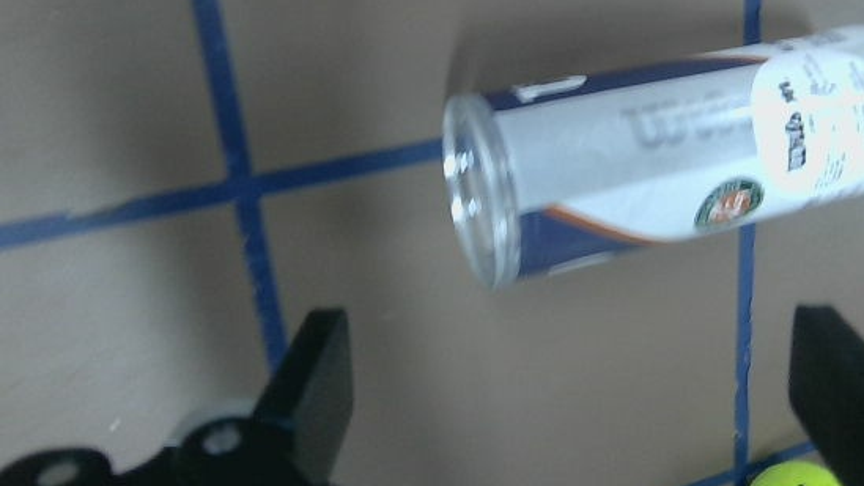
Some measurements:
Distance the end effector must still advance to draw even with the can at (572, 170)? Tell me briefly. Close to 11 cm.
